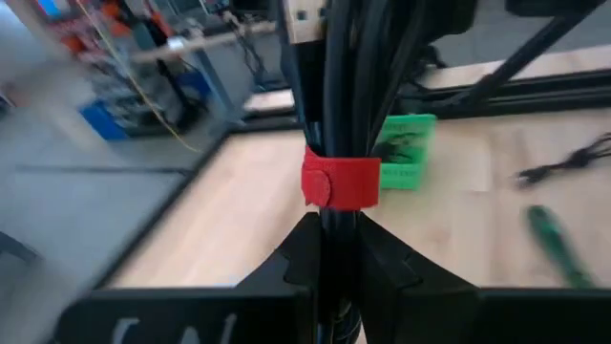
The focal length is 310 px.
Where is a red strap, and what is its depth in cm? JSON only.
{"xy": [340, 180], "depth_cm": 8.0}
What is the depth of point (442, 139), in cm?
48.3
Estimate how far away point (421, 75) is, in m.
0.63
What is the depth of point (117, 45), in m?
2.46
